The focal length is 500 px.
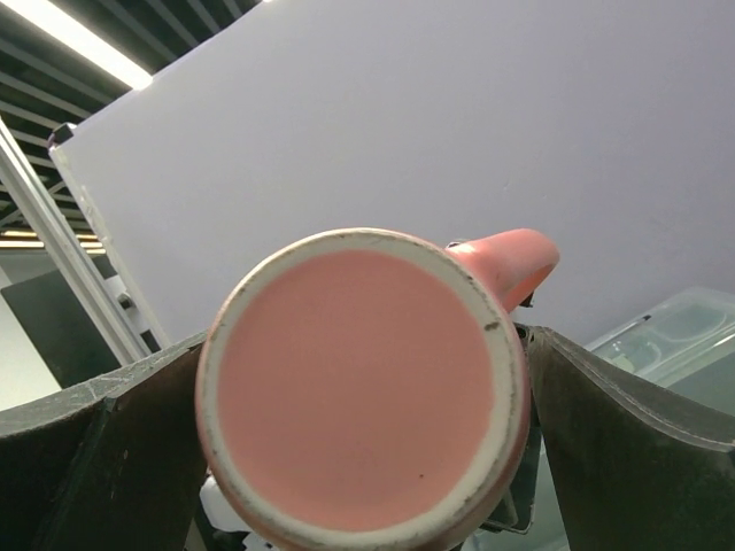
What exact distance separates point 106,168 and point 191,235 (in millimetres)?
174

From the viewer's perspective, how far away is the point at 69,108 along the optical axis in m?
3.06

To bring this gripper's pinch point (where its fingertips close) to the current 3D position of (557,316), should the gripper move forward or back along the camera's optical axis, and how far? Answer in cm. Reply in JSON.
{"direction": "forward", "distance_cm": 52.4}

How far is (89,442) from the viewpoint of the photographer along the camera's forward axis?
83mm

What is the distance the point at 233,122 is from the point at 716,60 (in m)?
0.67

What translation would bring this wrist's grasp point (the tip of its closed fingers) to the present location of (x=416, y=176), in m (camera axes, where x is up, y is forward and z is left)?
(0.158, 0.549, -0.066)

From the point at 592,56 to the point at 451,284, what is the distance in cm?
68.2

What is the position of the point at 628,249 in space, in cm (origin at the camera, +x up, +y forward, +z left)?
(3.5, 65.1, -35.4)

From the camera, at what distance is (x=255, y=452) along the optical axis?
8.7cm

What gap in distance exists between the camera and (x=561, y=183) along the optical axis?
25.90 inches

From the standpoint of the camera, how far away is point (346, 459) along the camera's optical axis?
0.280ft

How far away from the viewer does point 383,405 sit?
0.09 metres

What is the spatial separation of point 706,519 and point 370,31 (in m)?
0.74

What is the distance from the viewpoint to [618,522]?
0.09m

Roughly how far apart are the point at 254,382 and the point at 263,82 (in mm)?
724

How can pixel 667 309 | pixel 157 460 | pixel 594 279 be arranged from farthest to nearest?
1. pixel 594 279
2. pixel 667 309
3. pixel 157 460

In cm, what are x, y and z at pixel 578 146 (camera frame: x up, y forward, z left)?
(17.4, 65.0, -28.4)

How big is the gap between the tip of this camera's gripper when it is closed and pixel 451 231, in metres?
0.56

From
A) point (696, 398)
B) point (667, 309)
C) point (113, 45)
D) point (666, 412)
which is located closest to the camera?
point (666, 412)

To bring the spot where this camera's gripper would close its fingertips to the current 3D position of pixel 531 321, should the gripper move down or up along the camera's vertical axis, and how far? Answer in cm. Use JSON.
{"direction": "down", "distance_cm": 4.6}

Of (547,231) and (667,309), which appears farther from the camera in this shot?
(547,231)

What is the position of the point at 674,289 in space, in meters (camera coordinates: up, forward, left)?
(-0.020, 0.648, -0.417)

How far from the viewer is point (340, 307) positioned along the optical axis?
0.304 ft

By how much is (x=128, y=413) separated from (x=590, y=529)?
0.09m

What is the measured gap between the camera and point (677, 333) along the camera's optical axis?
0.53 meters

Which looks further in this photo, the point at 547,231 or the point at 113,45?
the point at 113,45

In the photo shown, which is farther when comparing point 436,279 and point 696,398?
point 696,398
